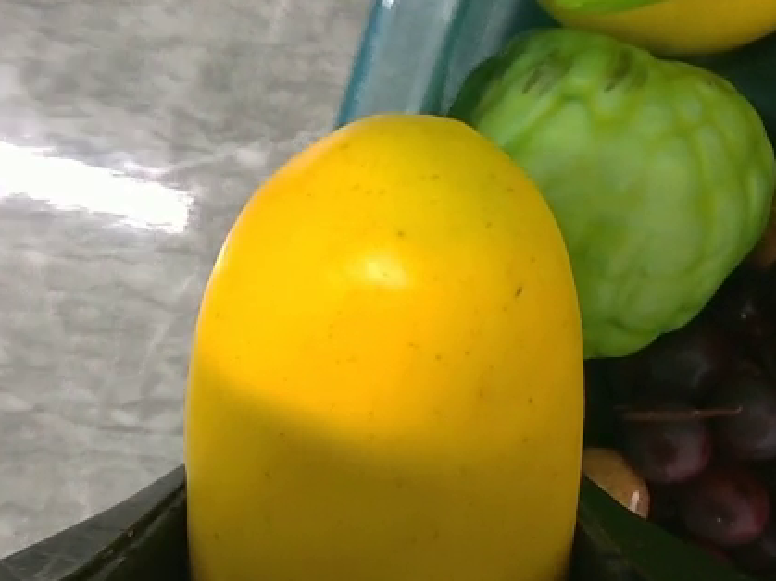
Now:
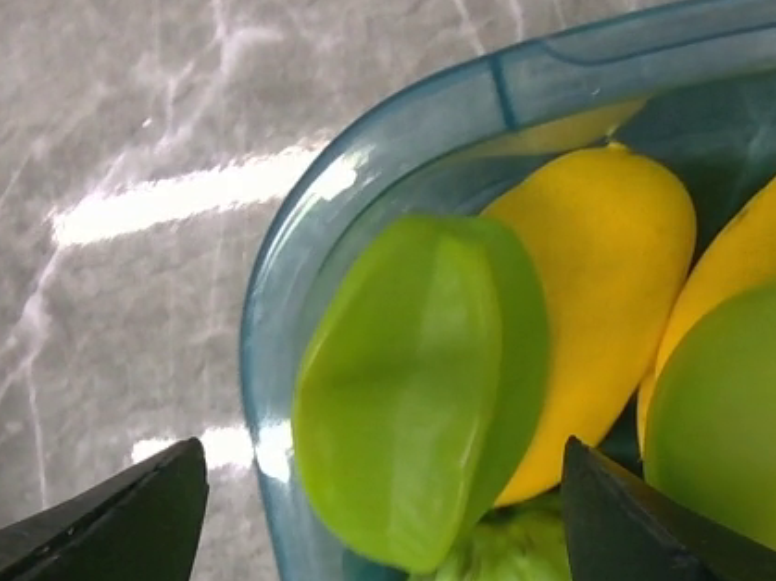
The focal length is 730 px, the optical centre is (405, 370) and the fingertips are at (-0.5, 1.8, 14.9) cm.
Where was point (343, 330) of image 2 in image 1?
out of view
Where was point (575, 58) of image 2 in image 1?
out of view
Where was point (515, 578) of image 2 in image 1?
[697, 103]
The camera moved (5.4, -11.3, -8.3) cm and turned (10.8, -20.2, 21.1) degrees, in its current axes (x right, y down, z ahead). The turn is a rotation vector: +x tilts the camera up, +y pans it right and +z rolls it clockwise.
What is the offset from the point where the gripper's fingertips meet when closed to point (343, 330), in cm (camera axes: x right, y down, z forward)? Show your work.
Same point in image 1: out of view, so can't triangulate
Depth by eye ≈ 16.4 cm
Right of the camera = (x − centre x) × depth / focal length = (343 − 405) × 16.4 / 730 = -1.4 cm
Down from the camera = (y − centre y) × depth / focal length = (330 − 370) × 16.4 / 730 = -0.9 cm
From the fingertips = (right, down, depth) − fingertips = (-1.4, -0.9, 16.4) − (-0.5, 1.8, 14.9) = (-0.9, -2.7, 1.5) cm
Between the fingers? no
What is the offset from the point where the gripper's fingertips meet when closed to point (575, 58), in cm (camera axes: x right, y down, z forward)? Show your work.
Same point in image 1: out of view, so can't triangulate
Depth by eye ≈ 14.7 cm
Right of the camera = (x − centre x) × depth / focal length = (575 − 405) × 14.7 / 730 = 3.4 cm
Down from the camera = (y − centre y) × depth / focal length = (58 − 370) × 14.7 / 730 = -6.3 cm
From the fingertips = (right, down, depth) − fingertips = (3.4, -6.3, 14.7) − (-0.5, 1.8, 14.9) = (3.9, -8.1, -0.2) cm
Between the fingers? no
